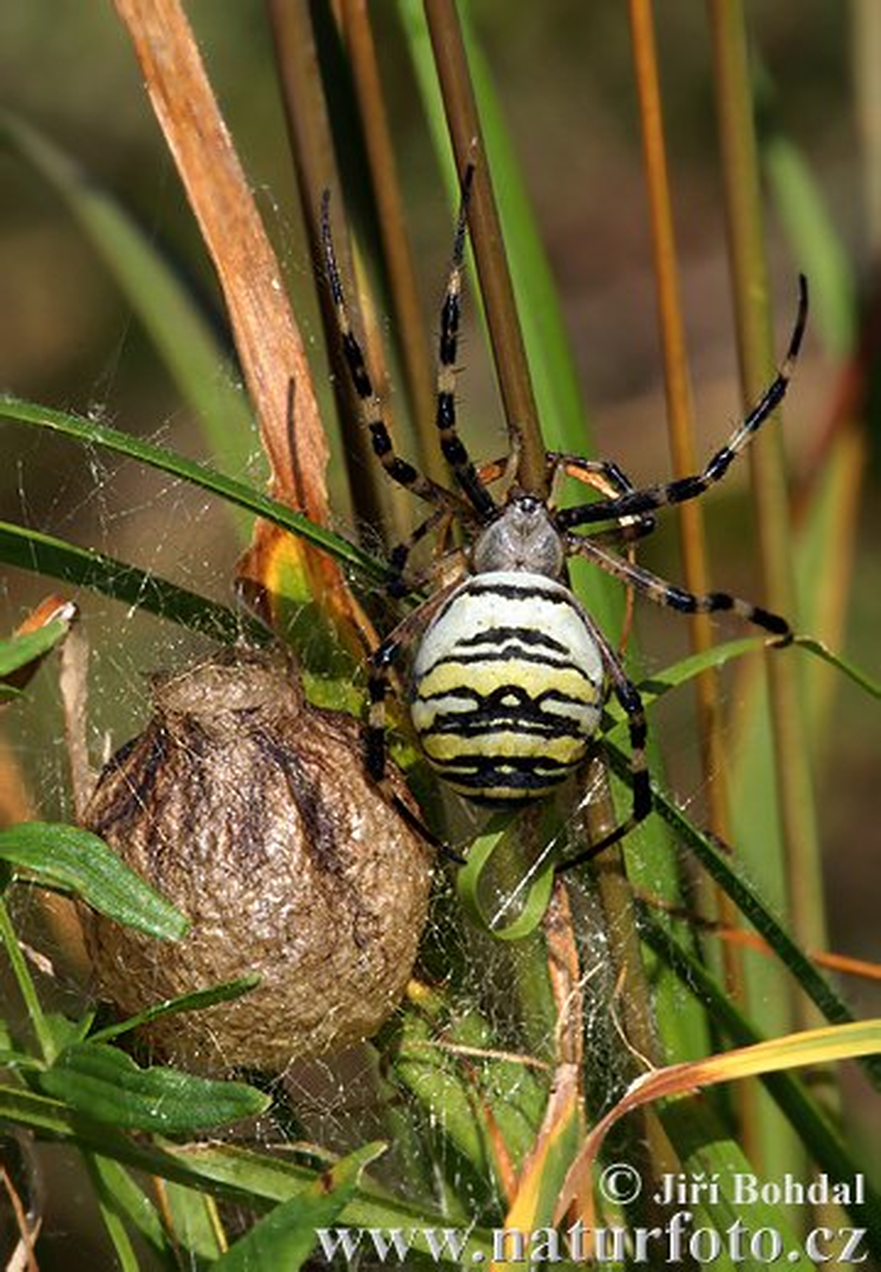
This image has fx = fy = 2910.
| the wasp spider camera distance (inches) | 5.9 |
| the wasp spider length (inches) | 1.4 |
